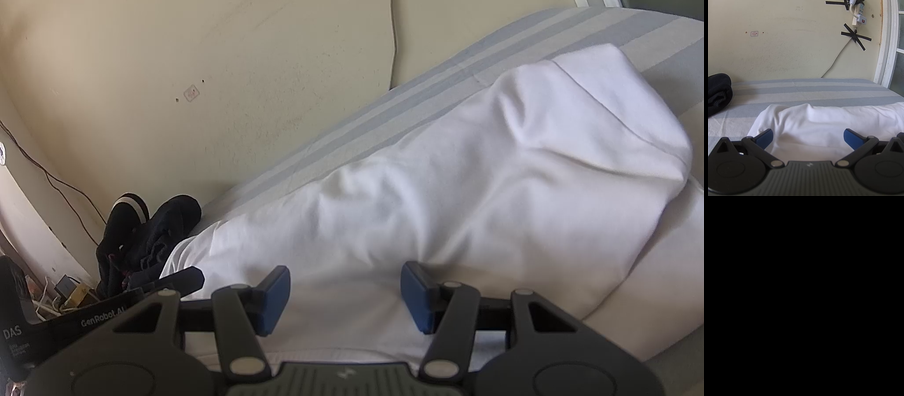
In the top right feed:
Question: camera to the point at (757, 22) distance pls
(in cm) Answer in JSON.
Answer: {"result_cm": 36.9}

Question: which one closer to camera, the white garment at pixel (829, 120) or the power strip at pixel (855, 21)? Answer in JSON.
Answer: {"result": "white garment"}

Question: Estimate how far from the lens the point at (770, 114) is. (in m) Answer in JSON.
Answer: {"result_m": 0.169}

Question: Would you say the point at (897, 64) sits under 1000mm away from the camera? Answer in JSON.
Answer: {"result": true}

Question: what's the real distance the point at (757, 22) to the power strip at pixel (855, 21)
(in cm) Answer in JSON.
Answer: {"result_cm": 46.4}

